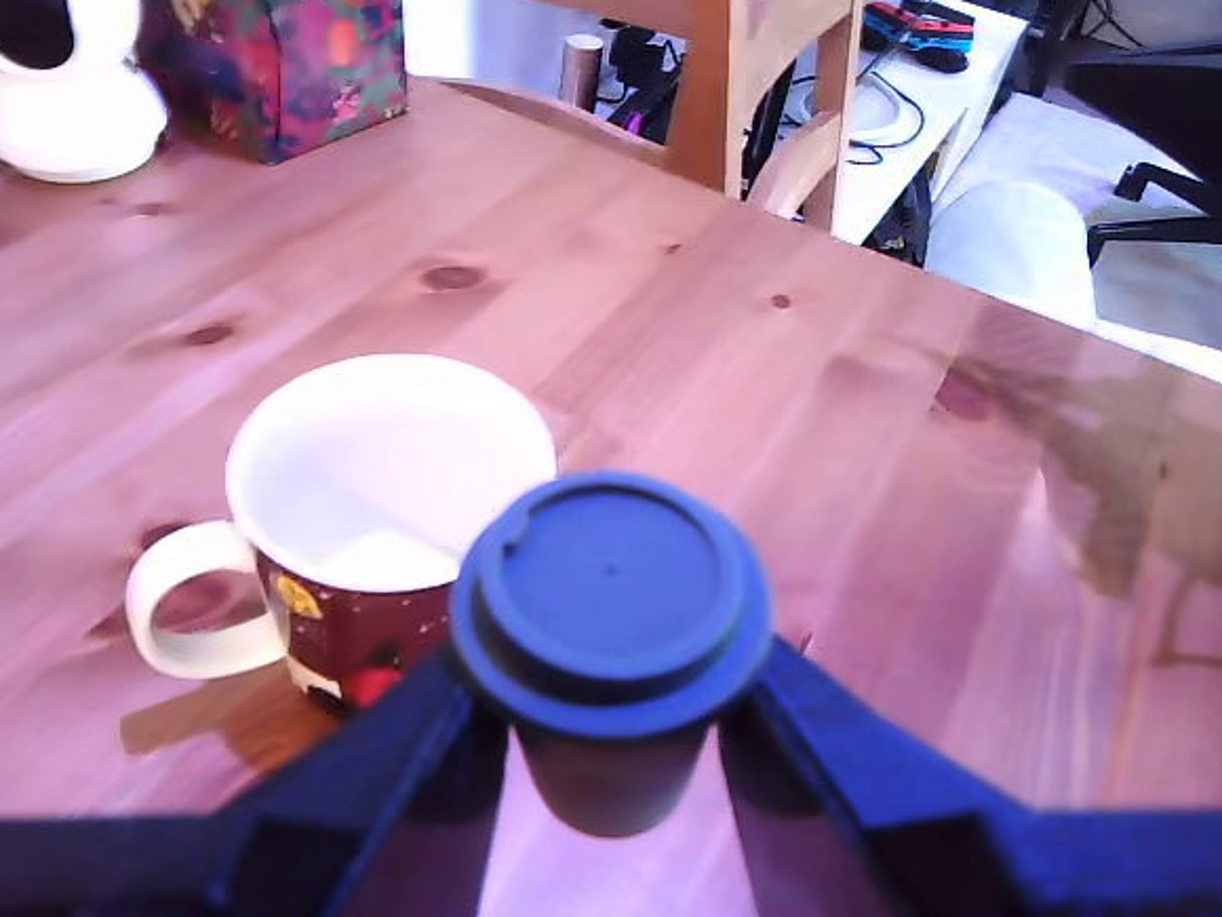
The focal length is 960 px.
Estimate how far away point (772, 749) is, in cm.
9.8
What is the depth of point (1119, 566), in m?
0.347
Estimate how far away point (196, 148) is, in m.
0.493
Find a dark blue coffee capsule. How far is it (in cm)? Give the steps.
Pixel: (612, 612)
Edges: (468, 557), (718, 715)
Span in pixels = sqrt((718 - 468)^2 + (715 - 557)^2) = 296 px
Actual span ≈ 3.0 cm
Depth = focal length * actual span / span in pixels = 960 * 3.0 / 296 = 9.7 cm
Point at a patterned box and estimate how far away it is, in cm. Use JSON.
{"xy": [279, 11], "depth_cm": 44.3}
